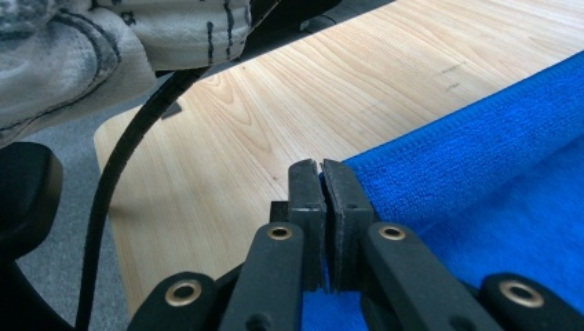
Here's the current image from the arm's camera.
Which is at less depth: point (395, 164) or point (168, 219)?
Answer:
Weighing point (395, 164) against point (168, 219) for camera distance, the nearer is point (395, 164).
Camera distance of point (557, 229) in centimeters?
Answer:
The estimated depth of point (557, 229) from the camera is 17.4 centimetres.
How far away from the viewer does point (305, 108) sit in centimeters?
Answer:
From the lens, point (305, 108) is about 27.3 centimetres away.
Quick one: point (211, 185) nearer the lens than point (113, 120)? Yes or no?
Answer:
yes
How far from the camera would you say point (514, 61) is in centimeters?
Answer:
Point (514, 61) lies at roughly 28.0 centimetres from the camera.
